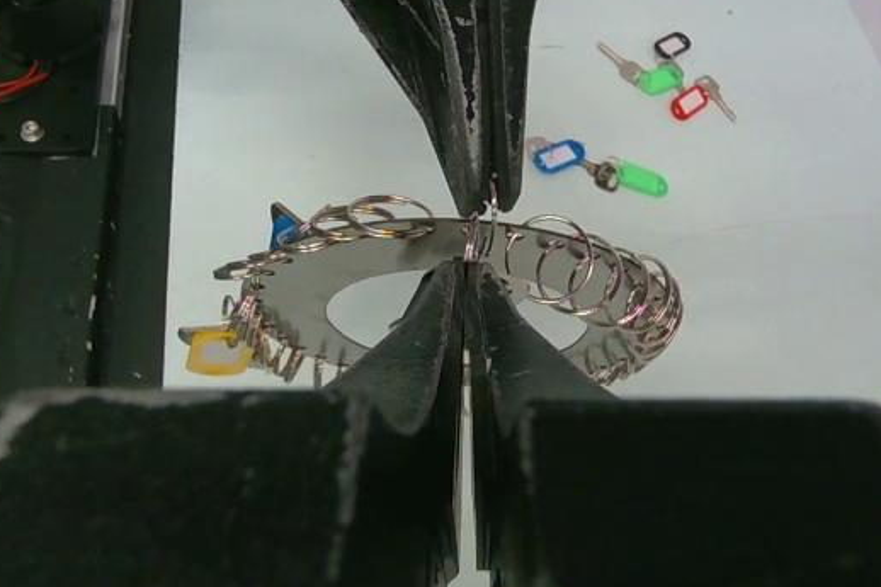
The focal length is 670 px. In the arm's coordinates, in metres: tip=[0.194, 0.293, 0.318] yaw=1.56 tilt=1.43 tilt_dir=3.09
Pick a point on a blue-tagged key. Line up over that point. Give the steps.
Blue-tagged key: at (553, 157)
Where the gripper would land: (347, 477)
Offset right in the picture ≈ 0.143 m
Offset up in the picture ≈ 0.247 m
Picture right, in the arm's axes = (cos(yaw), sin(yaw)) = (cos(1.56), sin(1.56)) = (0.011, 1.000)
Picture up, in the arm's axes = (-sin(yaw), cos(yaw)) = (-1.000, 0.011)
Move = offset right × picture right + offset up × picture up = 0.143 × (0.011, 1.000) + 0.247 × (-1.000, 0.011) = (-0.245, 0.146) m
Target = tip + move = (0.194, 0.293) + (-0.245, 0.146) = (-0.051, 0.439) m
Distance to move = √((-0.245)² + 0.146²) = 0.285 m
Lined up before moving (within 0.02 m)? 0.285 ≥ 0.02, so no
